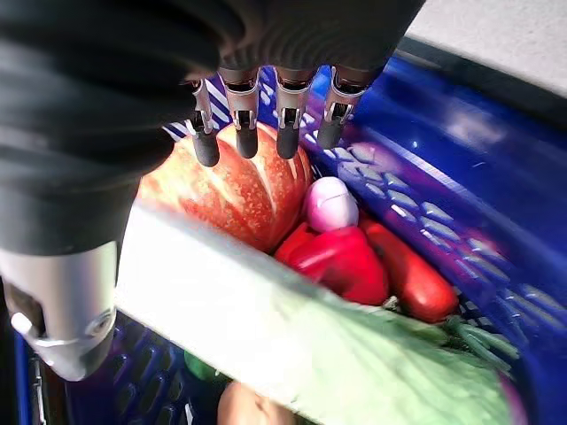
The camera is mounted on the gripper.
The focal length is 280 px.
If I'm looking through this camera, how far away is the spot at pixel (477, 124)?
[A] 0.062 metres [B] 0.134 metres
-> B
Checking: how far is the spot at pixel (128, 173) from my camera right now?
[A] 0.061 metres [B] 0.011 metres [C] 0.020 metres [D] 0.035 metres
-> A
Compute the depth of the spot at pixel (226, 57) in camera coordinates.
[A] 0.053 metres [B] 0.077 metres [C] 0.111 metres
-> B
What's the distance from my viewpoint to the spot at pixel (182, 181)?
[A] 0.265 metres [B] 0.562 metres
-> A
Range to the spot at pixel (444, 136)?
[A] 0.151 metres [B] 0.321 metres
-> A
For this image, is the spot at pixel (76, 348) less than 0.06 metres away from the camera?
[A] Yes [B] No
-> B
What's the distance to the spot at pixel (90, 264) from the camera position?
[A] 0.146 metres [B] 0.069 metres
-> B
